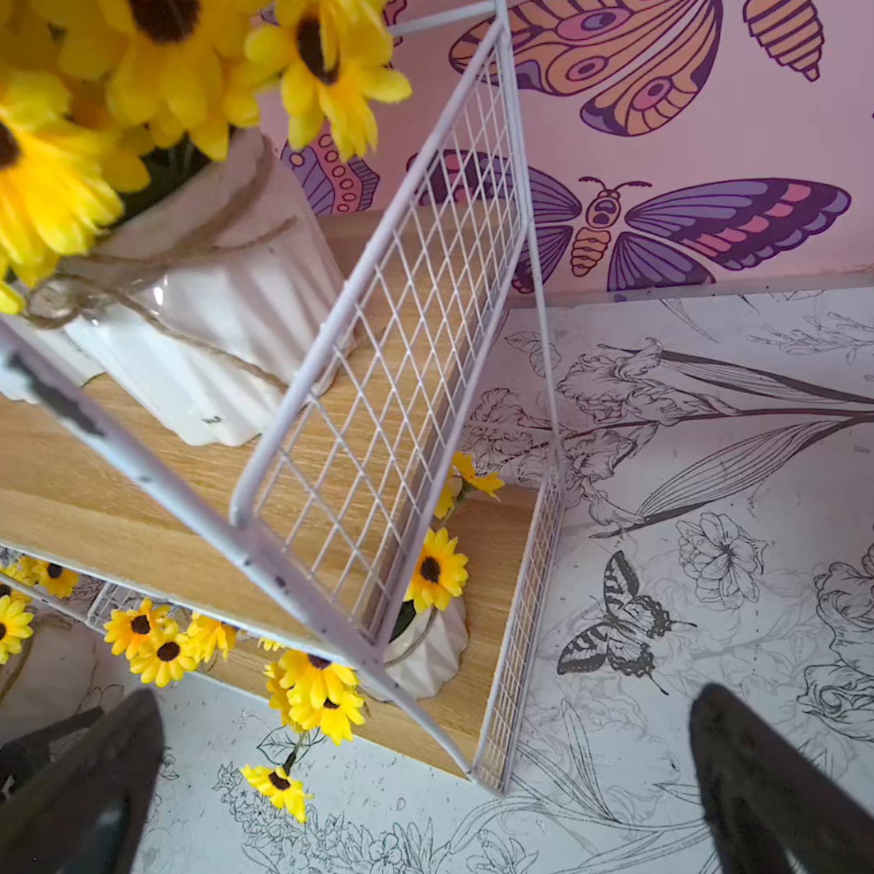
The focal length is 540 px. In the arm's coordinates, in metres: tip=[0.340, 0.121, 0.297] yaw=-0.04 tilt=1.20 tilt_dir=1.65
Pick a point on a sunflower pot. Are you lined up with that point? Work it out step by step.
Sunflower pot: pixel (249, 301)
Spot straight below the gripper: (579, 858)
Gap right in the picture ≈ -0.053 m
Gap up in the picture ≈ 0.110 m
Picture right, in the arm's axes = (cos(yaw), sin(yaw)) = (cos(-0.04), sin(-0.04)) = (0.999, -0.040)
Picture up, in the arm's axes = (-sin(yaw), cos(yaw)) = (0.040, 0.999)
Move = gap right × picture right + gap up × picture up = -0.053 × (0.999, -0.040) + 0.110 × (0.040, 0.999) = (-0.049, 0.112) m
Target = tip + move = (0.340, 0.121) + (-0.049, 0.112) = (0.291, 0.233) m
Length of the move = √((-0.049)² + 0.112²) = 0.122 m
Lined up (within 0.02 m)? 0.122 ≥ 0.02, so no
